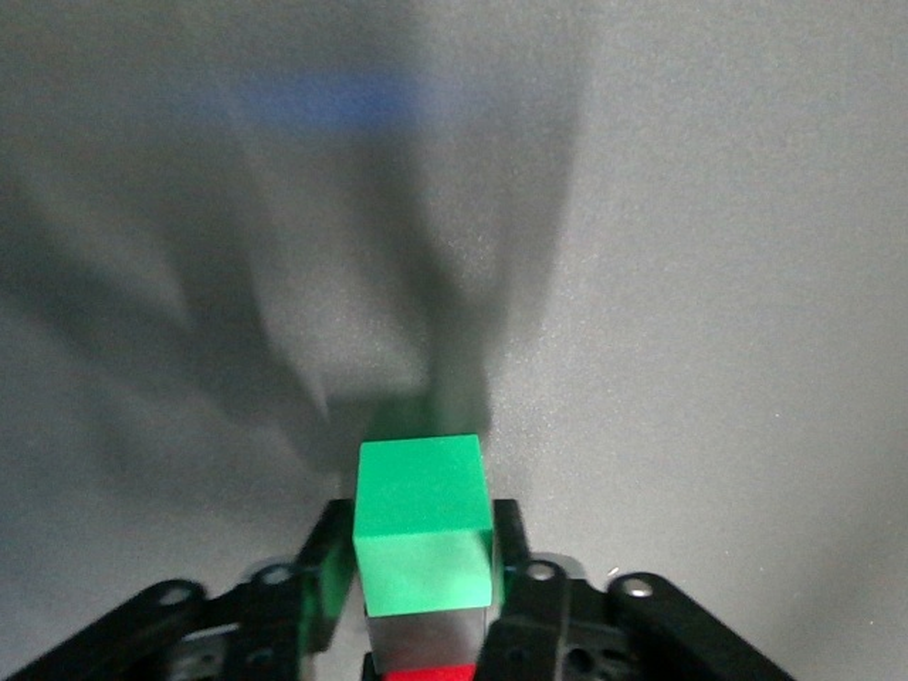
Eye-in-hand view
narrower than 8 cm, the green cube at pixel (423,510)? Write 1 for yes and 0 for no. 1
